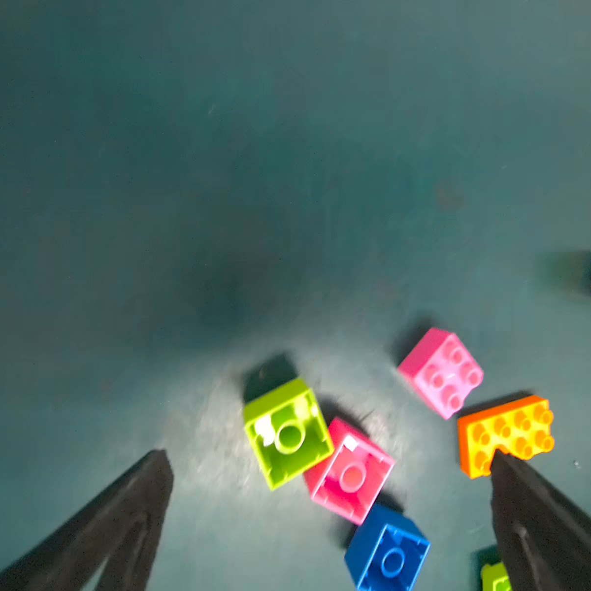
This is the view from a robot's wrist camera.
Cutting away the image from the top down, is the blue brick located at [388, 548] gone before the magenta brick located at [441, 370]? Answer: no
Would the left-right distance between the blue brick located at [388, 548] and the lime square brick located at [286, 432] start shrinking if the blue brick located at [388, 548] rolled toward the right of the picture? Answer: no
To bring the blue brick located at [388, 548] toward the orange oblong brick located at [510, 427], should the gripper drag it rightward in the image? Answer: yes
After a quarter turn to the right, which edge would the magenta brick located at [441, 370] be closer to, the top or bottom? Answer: bottom
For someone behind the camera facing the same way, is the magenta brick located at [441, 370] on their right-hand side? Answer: yes
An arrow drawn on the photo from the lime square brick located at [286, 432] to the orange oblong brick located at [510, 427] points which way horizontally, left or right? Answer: right
